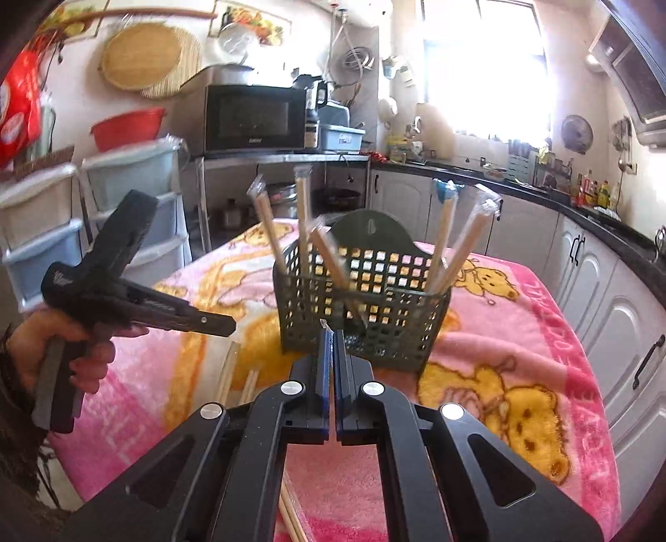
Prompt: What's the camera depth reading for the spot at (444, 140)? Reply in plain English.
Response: Measured from the camera, the spot at (444, 140) is 1.67m away.

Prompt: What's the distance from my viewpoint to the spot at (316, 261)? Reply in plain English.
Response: From where the picture was taken, the spot at (316, 261) is about 0.31m away.

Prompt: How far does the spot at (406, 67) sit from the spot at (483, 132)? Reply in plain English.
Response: The spot at (483, 132) and the spot at (406, 67) are 0.84m apart.

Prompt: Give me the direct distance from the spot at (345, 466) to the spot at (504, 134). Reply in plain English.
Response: In the real scene, the spot at (345, 466) and the spot at (504, 134) are separated by 2.20m, point to point.

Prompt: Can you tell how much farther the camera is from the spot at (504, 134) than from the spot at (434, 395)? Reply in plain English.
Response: From the viewpoint, the spot at (504, 134) is farther than the spot at (434, 395) by approximately 1.17m.

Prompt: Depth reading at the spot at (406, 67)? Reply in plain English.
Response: The camera sees the spot at (406, 67) at a depth of 1.54m.

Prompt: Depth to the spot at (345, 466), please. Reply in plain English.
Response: Seen from the camera, the spot at (345, 466) lies at a depth of 0.17m.

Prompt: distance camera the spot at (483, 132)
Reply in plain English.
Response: From the viewpoint of this photo, the spot at (483, 132) is 1.51m away.

